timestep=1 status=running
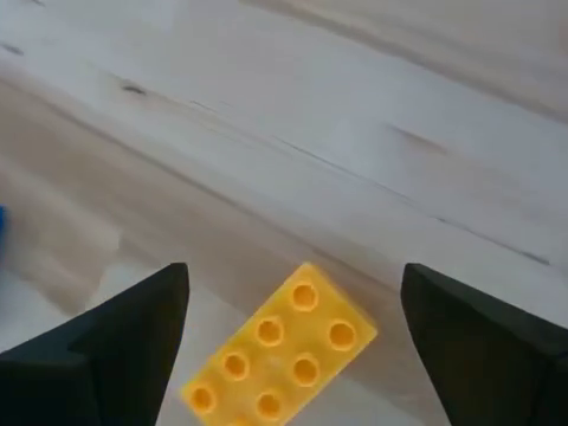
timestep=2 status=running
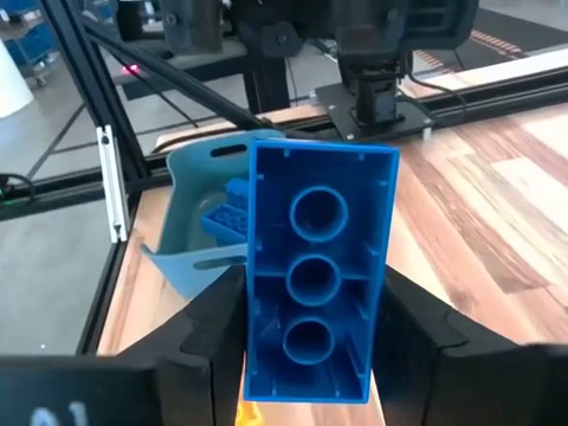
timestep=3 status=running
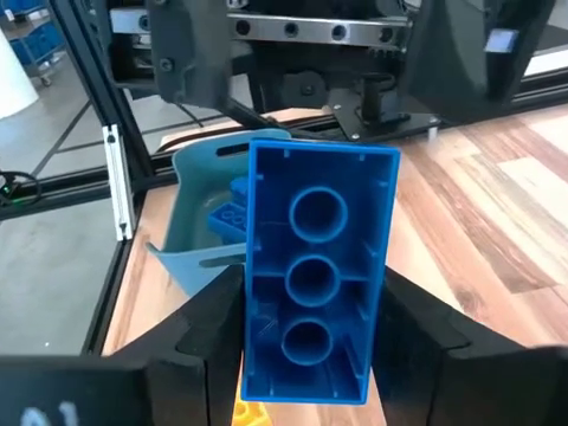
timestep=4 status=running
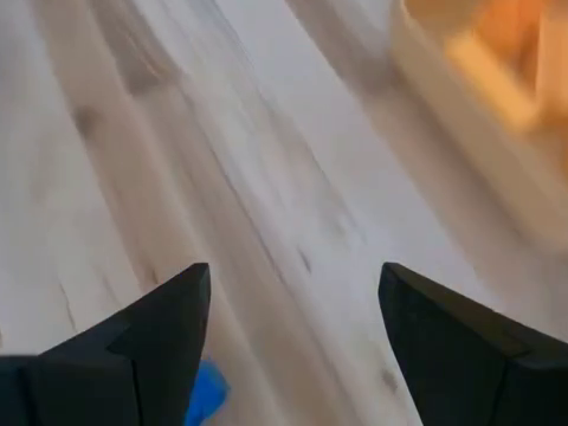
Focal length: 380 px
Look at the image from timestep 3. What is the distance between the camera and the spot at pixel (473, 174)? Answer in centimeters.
46.4 centimetres
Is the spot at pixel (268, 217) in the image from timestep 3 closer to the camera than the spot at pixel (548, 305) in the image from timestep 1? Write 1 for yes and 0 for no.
1
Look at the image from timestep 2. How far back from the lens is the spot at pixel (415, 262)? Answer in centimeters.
37.2 centimetres
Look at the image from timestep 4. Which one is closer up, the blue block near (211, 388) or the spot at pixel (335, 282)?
the blue block near (211, 388)
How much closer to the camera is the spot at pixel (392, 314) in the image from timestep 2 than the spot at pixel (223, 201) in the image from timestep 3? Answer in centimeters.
40.0 centimetres
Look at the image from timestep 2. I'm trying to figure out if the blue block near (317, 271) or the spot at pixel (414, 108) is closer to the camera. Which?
the blue block near (317, 271)
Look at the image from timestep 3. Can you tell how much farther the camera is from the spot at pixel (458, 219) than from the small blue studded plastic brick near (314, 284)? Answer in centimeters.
31.1 centimetres
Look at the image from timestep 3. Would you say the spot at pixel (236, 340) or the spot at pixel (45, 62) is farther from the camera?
the spot at pixel (45, 62)
